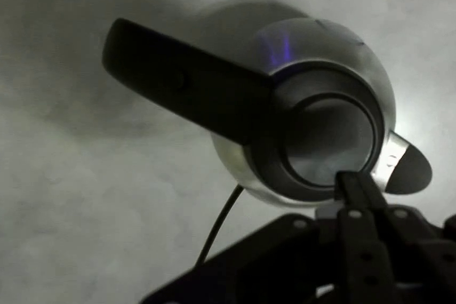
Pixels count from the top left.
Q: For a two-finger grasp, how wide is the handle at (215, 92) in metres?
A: I'd put it at 0.036 meters.
